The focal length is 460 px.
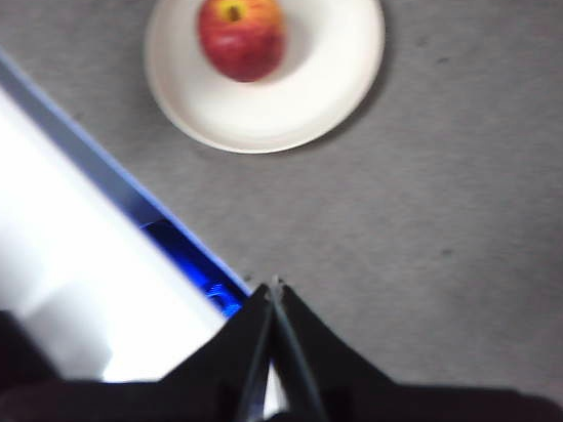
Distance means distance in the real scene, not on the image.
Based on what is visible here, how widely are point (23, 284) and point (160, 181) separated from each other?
146mm

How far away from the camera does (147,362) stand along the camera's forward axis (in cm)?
37.9

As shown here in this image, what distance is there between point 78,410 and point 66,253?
38.3 cm

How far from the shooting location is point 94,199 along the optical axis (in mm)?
408

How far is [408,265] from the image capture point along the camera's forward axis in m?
0.373

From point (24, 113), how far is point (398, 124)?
0.340 m

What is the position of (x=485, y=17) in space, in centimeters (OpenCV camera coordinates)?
(17.5, -16.6, 39.8)

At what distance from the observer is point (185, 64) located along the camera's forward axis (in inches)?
16.13

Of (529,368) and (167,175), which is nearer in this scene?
(529,368)

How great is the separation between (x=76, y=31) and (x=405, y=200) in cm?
34.3

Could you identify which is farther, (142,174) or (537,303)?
(142,174)

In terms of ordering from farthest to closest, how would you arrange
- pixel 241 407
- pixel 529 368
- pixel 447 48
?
pixel 447 48 → pixel 529 368 → pixel 241 407

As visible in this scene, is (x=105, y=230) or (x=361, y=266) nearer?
(x=361, y=266)

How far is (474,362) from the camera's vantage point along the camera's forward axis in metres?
0.357

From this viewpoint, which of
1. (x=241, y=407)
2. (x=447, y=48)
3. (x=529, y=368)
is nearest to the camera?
(x=241, y=407)

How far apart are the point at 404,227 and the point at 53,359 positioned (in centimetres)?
31.0

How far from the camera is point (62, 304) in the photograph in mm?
393

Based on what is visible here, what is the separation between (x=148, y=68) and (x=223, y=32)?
8.7cm

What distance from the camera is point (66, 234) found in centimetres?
40.3

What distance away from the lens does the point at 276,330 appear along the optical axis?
0.375 ft

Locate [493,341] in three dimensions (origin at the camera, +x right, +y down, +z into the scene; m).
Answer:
(0.162, 0.100, 0.358)

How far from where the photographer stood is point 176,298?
0.386m

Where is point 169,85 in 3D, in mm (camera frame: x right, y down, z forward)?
(-97, -110, 401)
